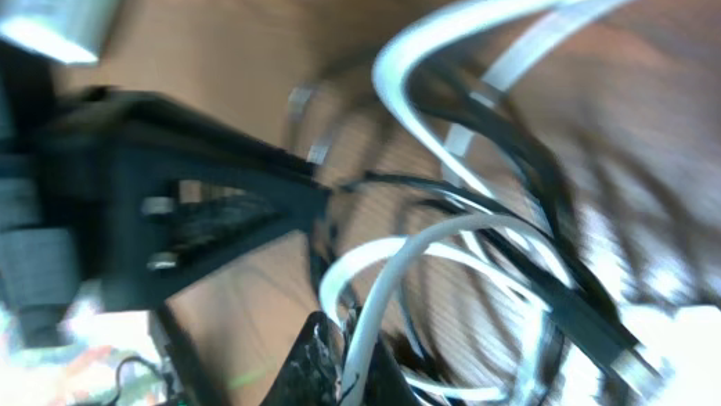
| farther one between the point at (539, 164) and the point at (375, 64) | The point at (375, 64) |
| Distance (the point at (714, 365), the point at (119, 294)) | 17cm |
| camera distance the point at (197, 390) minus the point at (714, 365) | 34cm |
